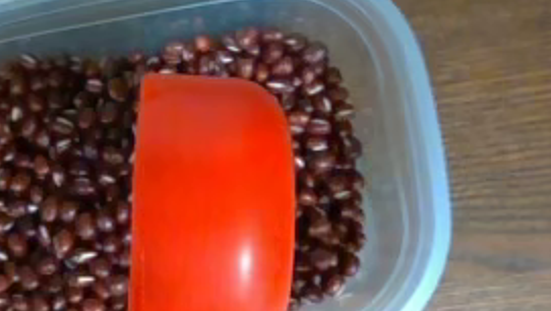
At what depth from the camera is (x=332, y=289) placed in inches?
8.30

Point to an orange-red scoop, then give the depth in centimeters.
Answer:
(210, 216), 9.7 centimeters

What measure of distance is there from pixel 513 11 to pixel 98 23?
0.532ft

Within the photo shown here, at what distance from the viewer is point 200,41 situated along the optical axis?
0.701 feet

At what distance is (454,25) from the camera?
0.270m

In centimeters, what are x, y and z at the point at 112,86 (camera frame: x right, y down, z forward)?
(-5.2, -2.2, 20.7)

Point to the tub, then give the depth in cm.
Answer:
[389, 259], 19.7 cm

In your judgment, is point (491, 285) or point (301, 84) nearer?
point (301, 84)

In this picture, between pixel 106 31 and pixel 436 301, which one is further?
pixel 436 301

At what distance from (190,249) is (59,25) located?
0.118 meters

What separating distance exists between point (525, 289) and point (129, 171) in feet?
0.508

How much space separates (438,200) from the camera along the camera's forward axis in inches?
7.34

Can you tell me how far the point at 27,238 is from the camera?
0.638 ft

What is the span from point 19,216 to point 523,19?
20.0cm

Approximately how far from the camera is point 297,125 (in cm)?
21.6

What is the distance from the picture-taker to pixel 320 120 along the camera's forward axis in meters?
0.217

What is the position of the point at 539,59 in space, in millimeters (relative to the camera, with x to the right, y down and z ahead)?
(96, -35, 273)

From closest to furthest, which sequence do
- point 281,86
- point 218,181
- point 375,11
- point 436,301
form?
point 218,181 → point 375,11 → point 281,86 → point 436,301

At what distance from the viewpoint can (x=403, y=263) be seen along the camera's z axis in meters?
0.189
